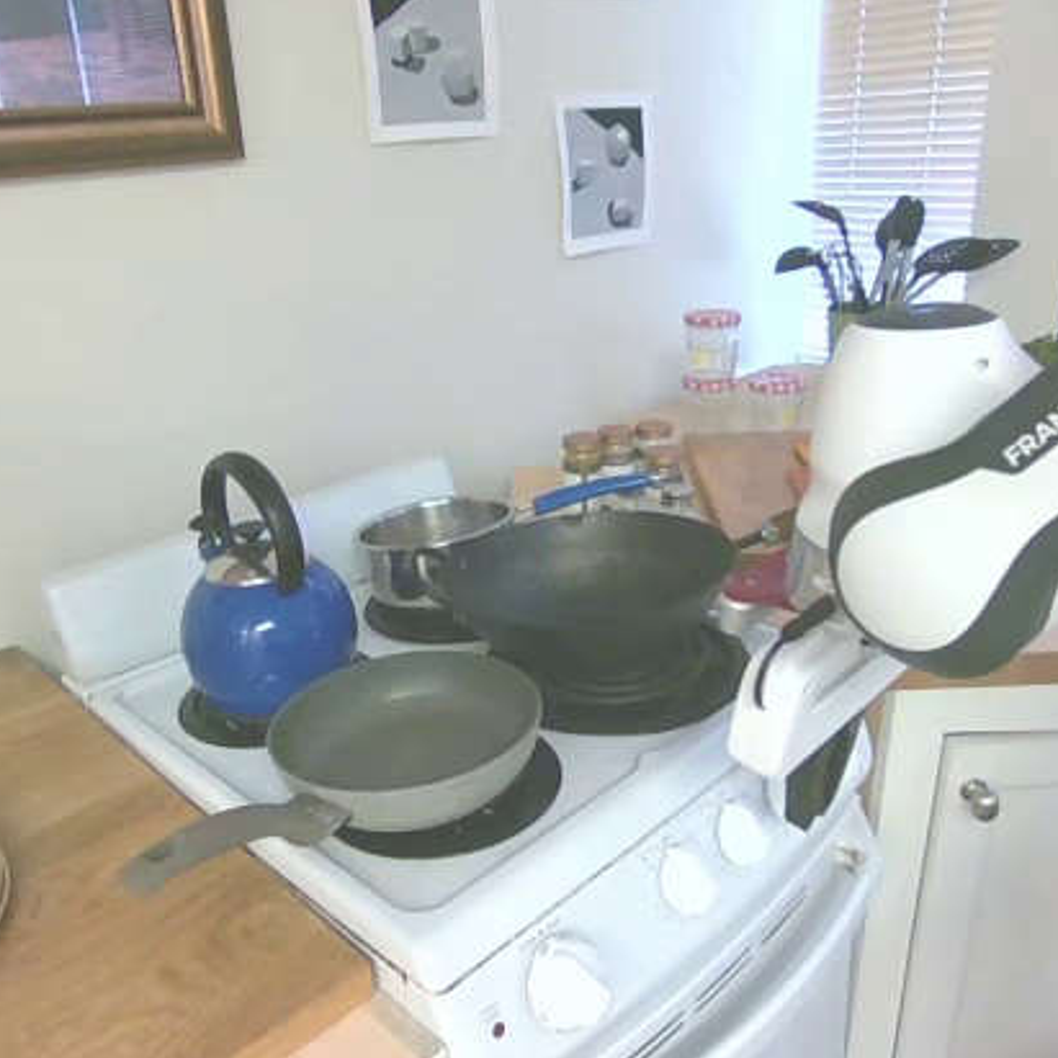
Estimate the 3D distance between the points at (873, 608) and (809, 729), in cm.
16.1
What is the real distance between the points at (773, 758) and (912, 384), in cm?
21.5
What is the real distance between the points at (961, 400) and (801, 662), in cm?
15.9
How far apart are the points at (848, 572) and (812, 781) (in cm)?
25.9
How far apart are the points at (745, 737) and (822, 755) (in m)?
0.096
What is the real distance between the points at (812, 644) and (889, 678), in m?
0.115
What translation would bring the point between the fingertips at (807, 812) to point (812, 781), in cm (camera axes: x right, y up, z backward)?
-0.8, 2.8, 3.1
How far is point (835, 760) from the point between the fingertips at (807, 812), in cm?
5.6
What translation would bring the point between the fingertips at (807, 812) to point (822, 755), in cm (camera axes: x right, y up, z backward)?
-0.8, 4.9, 5.1
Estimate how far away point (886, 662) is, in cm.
63.4
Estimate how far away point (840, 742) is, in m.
0.652
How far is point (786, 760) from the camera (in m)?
0.576
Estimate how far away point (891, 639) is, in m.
0.446
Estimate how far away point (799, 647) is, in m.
0.564
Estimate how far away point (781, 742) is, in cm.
56.4
